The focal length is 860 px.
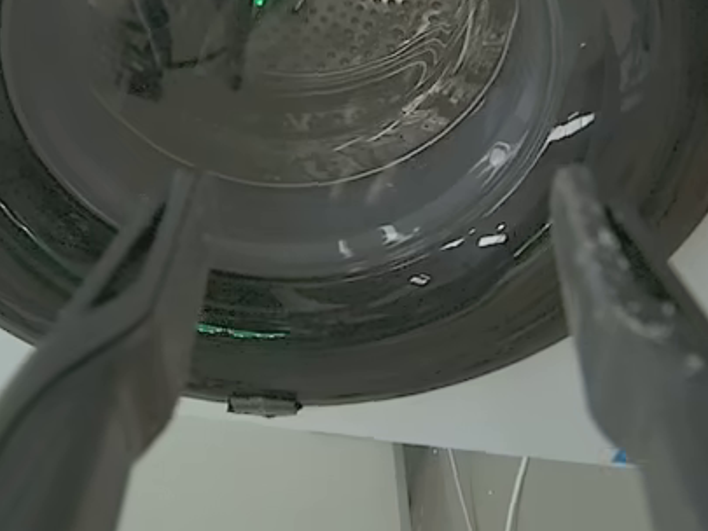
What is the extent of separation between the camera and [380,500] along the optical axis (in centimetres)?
155.3

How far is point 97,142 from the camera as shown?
0.505m

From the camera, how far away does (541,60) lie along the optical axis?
0.465 m

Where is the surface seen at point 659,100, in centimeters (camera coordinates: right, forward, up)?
(16.4, 45.3, 8.9)

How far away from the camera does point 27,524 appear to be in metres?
0.077

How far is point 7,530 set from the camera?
7.5cm

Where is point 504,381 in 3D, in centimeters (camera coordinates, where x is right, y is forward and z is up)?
(11.0, 65.3, -8.4)

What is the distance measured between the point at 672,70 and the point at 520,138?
9.7cm

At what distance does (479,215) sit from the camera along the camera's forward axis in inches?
21.06

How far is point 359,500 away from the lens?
154.1 centimetres

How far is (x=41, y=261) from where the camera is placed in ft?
1.713

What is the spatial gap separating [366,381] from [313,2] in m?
0.259

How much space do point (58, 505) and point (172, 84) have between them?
0.442m

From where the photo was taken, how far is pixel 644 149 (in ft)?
1.557

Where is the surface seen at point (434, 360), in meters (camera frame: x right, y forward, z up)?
(0.053, 0.586, -0.061)

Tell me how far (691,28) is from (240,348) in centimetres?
33.9
